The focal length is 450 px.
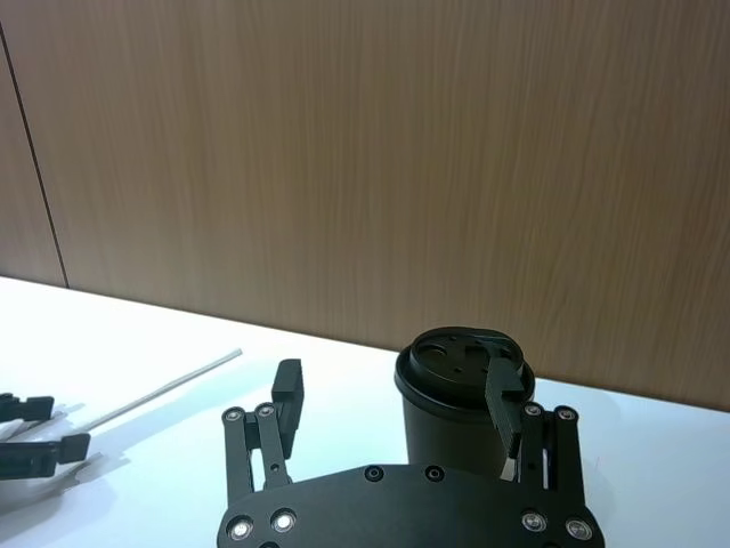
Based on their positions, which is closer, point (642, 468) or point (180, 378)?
point (642, 468)

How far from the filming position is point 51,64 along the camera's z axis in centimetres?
49.6

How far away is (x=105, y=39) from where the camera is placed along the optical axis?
1.526ft

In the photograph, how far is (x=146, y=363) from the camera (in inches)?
18.50

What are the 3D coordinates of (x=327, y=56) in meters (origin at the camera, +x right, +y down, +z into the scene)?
(-0.035, -0.197, 0.404)

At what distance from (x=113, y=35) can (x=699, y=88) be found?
1.764ft

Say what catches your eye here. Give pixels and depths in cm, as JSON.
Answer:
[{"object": "lid", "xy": [456, 357], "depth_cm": 28.5}]

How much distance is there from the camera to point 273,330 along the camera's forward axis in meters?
0.54

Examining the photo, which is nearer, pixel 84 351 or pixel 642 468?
pixel 642 468

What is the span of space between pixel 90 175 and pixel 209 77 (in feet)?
0.71

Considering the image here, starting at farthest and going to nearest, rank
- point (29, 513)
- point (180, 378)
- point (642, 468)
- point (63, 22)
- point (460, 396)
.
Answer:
point (63, 22)
point (180, 378)
point (642, 468)
point (29, 513)
point (460, 396)

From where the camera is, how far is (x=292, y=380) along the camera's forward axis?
0.16 metres

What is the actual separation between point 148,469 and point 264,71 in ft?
1.18

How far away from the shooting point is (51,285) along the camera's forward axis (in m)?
0.64

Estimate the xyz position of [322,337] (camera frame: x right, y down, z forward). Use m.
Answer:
(-0.052, 0.073, 0.523)

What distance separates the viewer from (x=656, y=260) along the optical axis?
38.0 centimetres

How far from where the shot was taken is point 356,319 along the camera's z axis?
0.50 m

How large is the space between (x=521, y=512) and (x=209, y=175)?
467 millimetres
